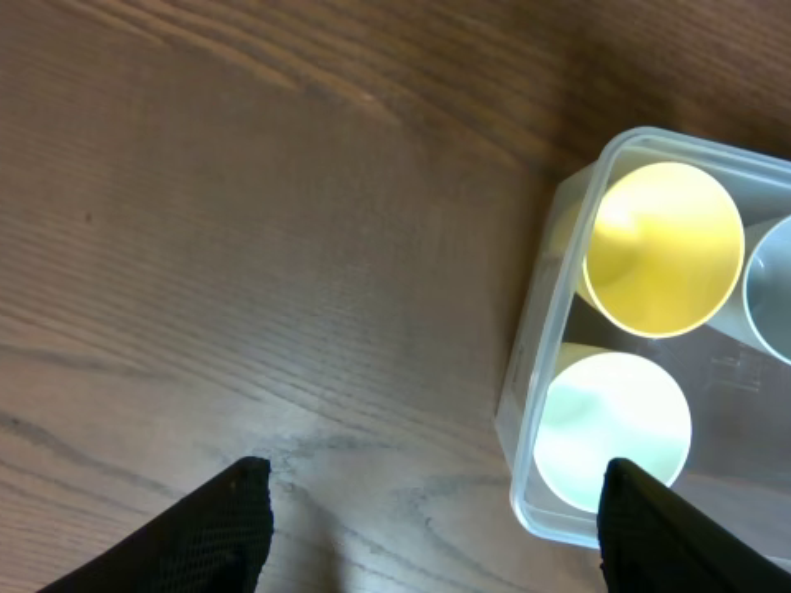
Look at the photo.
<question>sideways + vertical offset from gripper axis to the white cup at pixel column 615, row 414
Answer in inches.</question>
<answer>3.4 to the right; 3.4 down</answer>
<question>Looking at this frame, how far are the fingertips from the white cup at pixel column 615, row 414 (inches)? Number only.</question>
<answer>7.0</answer>
